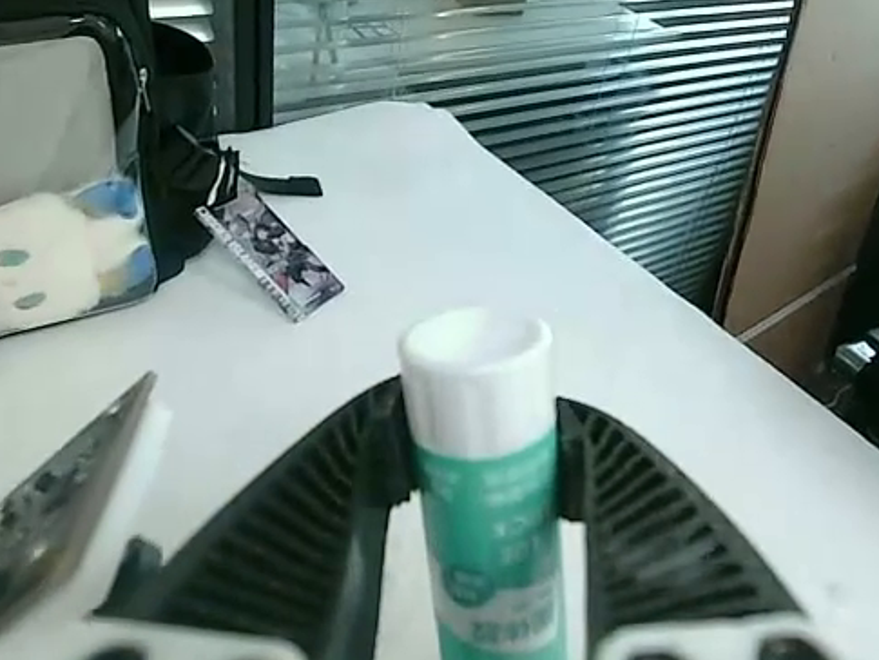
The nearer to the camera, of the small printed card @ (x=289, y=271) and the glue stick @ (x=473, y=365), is the glue stick.
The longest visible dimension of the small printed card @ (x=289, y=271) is 3.8 inches.
